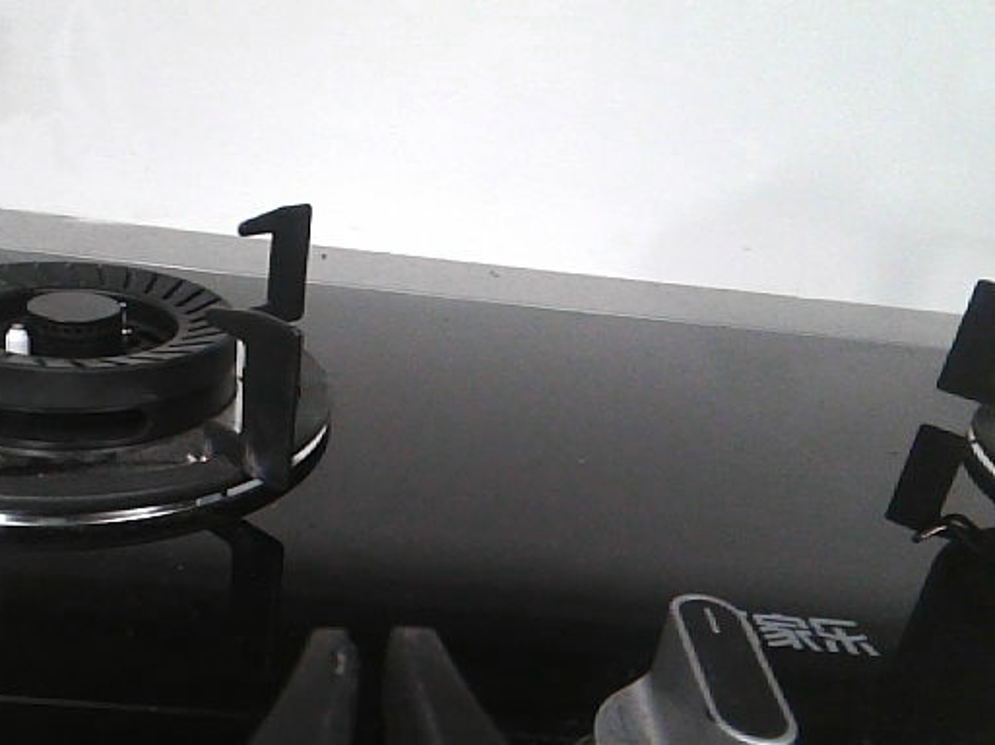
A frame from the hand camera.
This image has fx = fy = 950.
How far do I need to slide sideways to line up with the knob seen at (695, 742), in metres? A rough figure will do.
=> 0.06 right
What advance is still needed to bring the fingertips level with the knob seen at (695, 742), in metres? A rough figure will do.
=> 0.05
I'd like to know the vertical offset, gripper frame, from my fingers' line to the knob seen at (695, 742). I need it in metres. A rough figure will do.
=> 0.05 down
